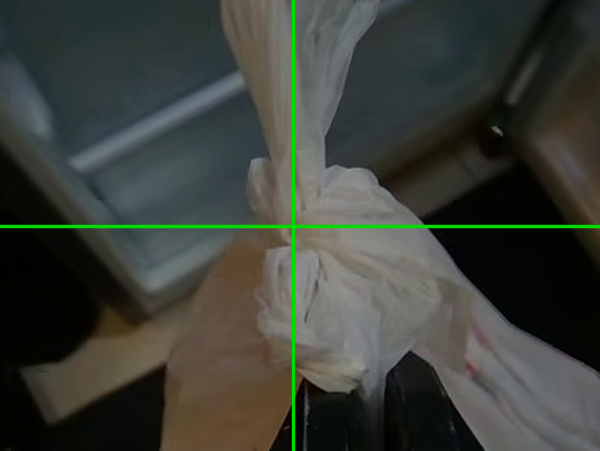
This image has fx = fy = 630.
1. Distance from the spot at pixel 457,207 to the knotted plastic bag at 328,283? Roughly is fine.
30 in
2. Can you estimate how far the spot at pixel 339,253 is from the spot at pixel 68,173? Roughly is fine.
14 in
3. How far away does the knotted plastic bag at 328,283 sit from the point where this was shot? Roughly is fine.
4 in
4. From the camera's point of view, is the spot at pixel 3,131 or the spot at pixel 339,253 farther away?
the spot at pixel 3,131
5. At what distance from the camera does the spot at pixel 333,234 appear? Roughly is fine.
4 in
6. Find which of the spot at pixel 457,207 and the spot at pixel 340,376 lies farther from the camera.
the spot at pixel 457,207
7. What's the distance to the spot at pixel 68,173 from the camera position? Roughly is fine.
17 in
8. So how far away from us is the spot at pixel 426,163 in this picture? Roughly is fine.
34 in
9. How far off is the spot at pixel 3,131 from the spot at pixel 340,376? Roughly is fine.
13 in
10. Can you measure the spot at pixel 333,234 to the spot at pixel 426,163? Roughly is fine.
31 in
